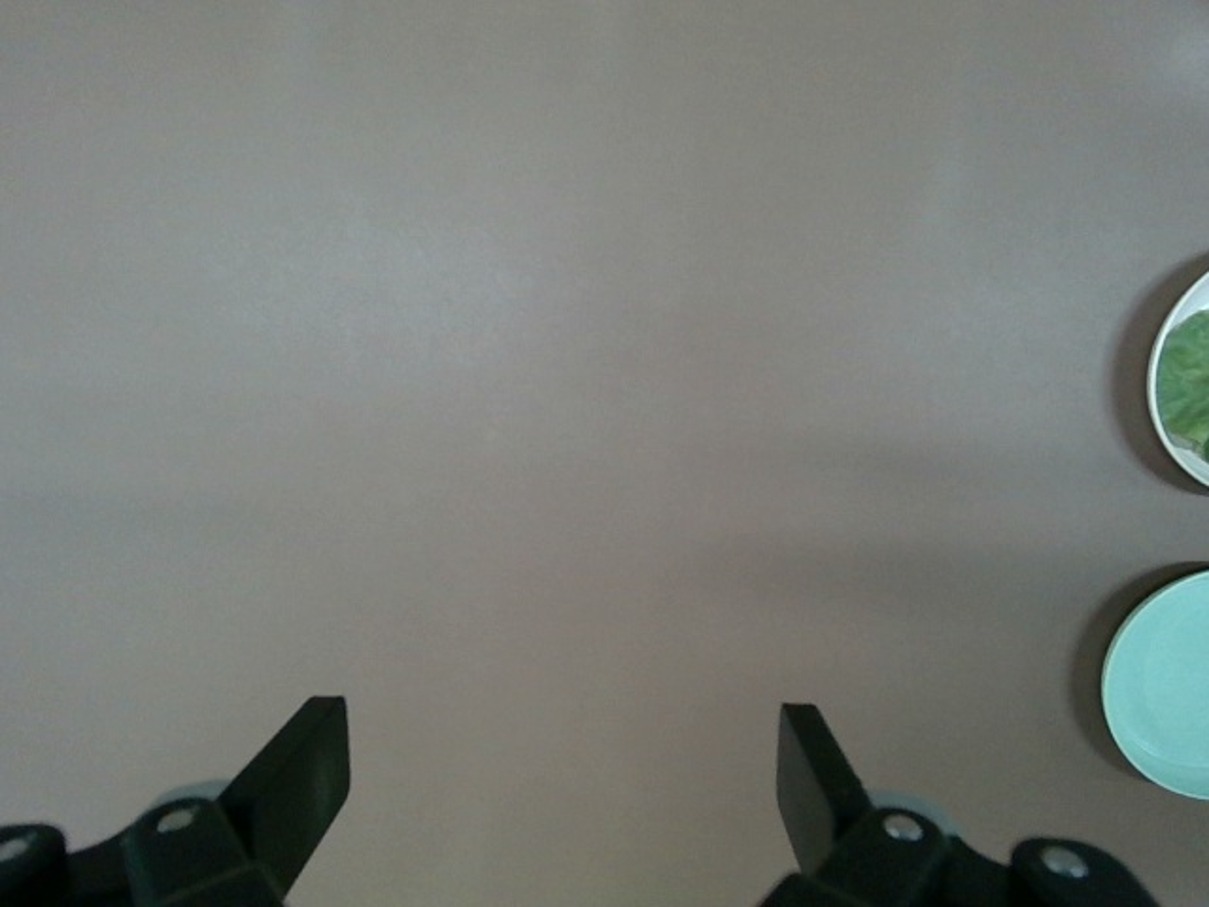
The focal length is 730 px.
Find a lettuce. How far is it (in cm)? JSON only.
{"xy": [1181, 388], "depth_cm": 56.4}
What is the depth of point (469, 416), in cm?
60.7
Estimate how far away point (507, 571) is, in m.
0.63
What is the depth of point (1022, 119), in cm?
55.4
